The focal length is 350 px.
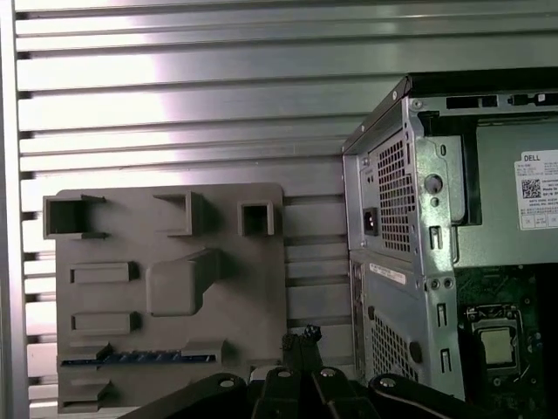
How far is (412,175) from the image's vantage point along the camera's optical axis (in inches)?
6.85

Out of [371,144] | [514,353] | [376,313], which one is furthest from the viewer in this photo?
[514,353]

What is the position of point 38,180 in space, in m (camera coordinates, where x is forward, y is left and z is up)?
(0.336, 0.235, 0.033)

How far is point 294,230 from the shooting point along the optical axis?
13.37 inches

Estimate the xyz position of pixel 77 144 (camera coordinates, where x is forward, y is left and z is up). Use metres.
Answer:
(0.338, 0.198, 0.069)

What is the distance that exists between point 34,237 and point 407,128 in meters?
0.348

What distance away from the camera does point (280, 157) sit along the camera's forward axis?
342mm

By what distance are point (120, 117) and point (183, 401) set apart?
0.312 metres

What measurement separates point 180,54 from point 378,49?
0.201m

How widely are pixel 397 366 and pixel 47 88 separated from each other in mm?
395

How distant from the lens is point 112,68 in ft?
1.123

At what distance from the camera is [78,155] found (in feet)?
1.109

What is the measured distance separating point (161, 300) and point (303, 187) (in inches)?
7.49

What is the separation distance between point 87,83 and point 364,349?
1.182 ft

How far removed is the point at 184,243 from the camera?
0.329m

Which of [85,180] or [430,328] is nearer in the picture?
[430,328]

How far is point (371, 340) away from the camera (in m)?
0.266

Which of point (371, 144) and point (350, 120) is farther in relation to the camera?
point (350, 120)

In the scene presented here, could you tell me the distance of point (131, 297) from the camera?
32.6 centimetres

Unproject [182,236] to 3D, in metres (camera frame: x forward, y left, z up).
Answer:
(0.328, 0.090, -0.022)

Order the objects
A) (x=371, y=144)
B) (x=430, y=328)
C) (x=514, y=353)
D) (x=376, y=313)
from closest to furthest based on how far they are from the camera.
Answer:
(x=430, y=328) < (x=376, y=313) < (x=371, y=144) < (x=514, y=353)

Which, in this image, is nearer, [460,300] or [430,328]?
[430,328]

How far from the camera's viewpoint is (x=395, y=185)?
238 millimetres
